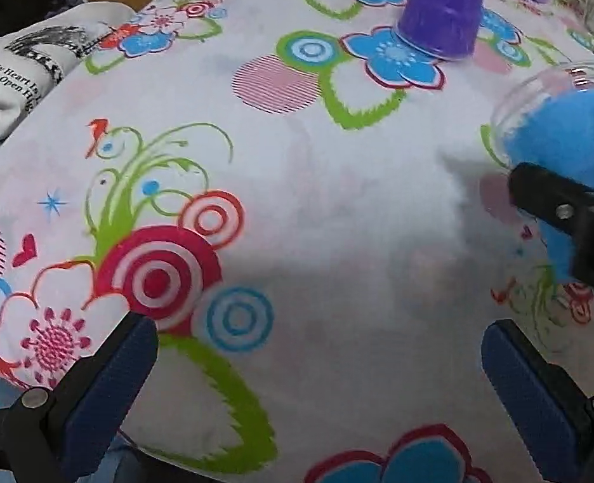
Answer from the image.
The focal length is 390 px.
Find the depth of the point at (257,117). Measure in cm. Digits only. 21.6
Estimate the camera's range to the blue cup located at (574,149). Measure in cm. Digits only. 12.1
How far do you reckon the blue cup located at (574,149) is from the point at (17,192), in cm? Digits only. 26.5
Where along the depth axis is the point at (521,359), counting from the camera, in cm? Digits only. 8.5
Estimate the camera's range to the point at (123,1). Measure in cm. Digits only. 68.0
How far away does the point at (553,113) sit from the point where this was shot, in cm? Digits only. 12.5
